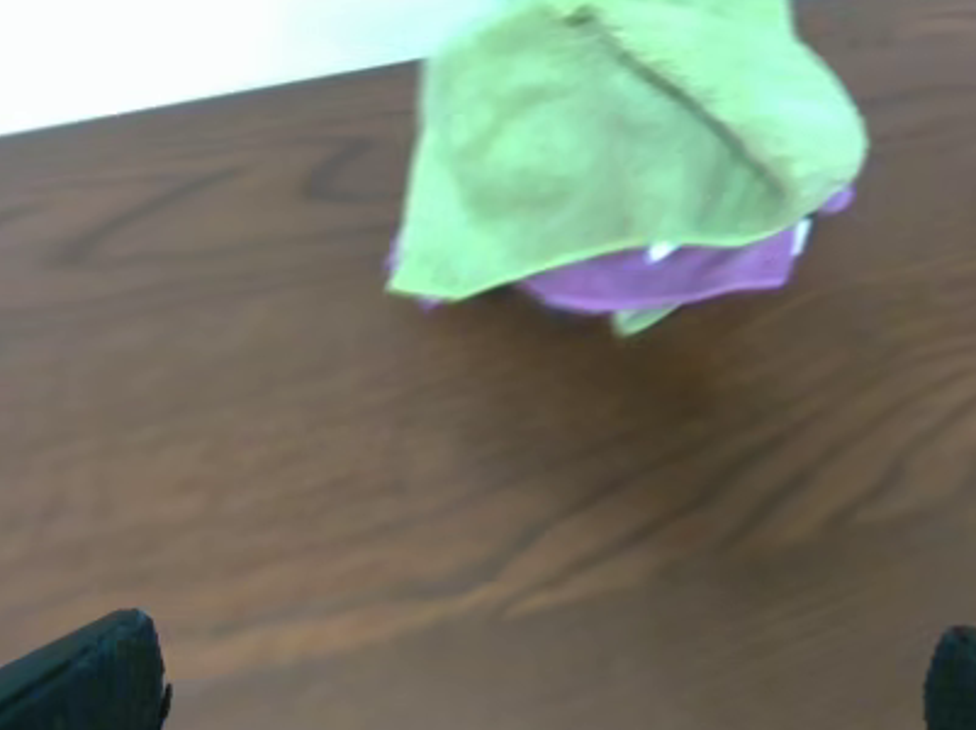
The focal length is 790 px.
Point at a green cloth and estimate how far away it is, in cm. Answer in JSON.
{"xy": [638, 120], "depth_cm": 31.5}
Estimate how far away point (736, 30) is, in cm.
30.3
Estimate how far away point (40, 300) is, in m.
0.411
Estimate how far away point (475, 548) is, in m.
0.343
